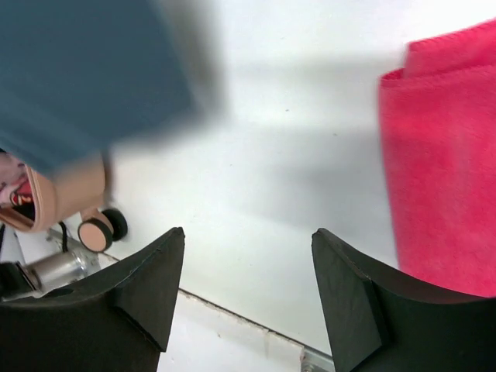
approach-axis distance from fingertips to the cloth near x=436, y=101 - 85 millimetres
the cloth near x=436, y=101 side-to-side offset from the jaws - 119 millimetres right
